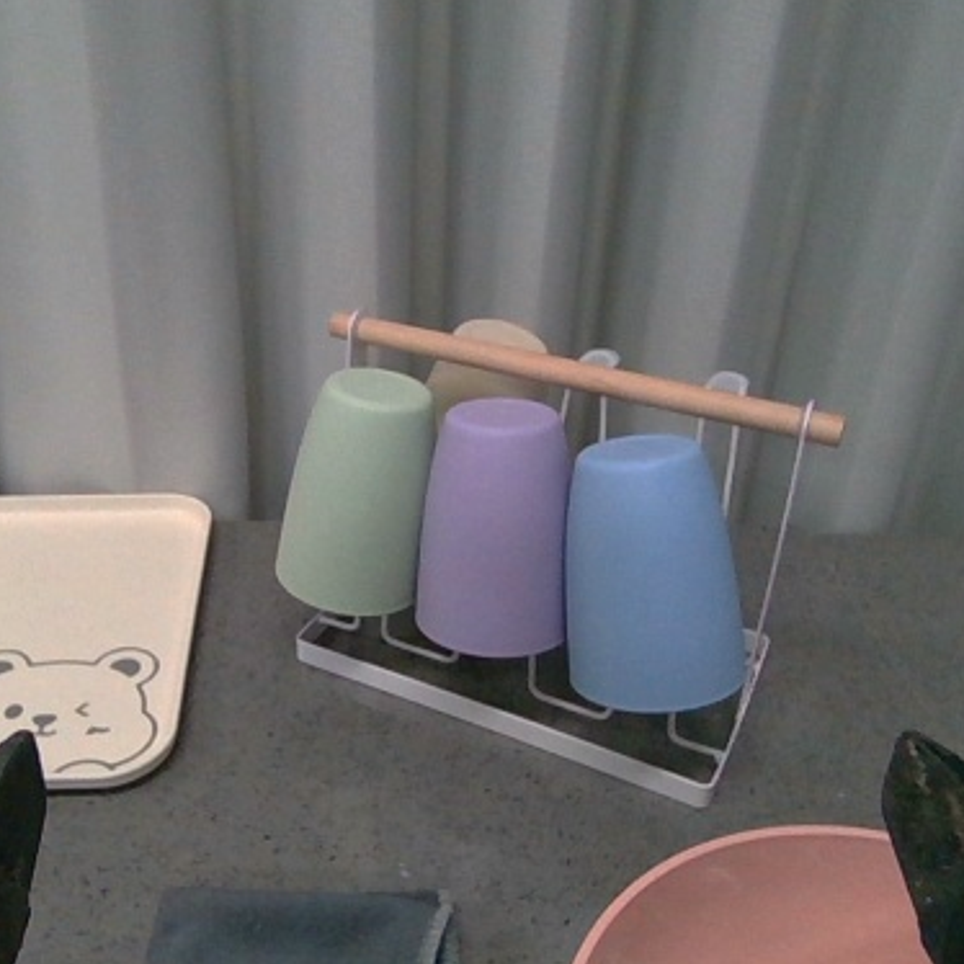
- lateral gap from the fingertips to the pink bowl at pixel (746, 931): 12.1 centimeters right
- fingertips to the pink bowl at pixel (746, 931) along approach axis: 15.2 centimeters
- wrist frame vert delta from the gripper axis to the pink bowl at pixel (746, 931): 21.8 centimeters down
